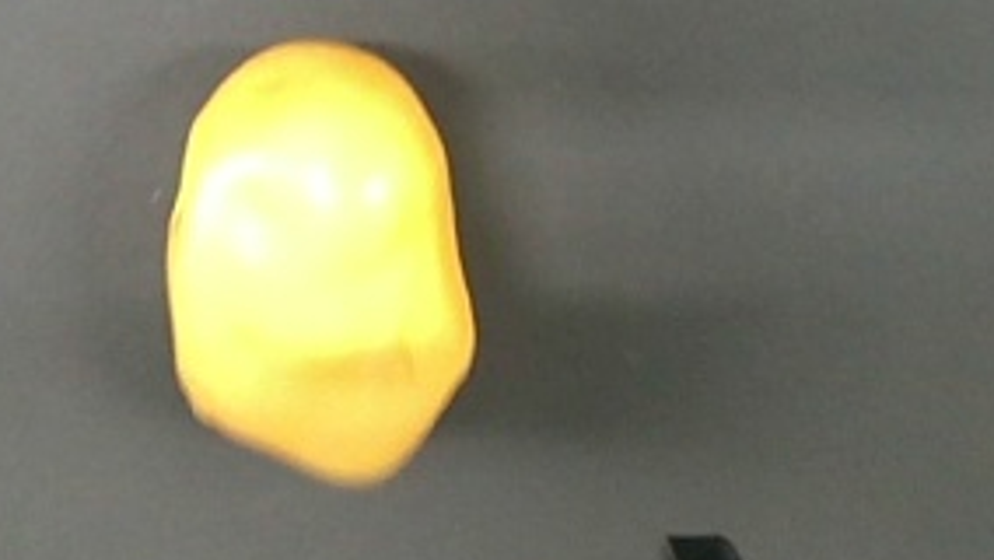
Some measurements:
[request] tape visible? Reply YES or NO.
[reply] NO
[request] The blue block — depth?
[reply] not in this picture
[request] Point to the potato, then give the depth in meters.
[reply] column 316, row 260, 0.265 m
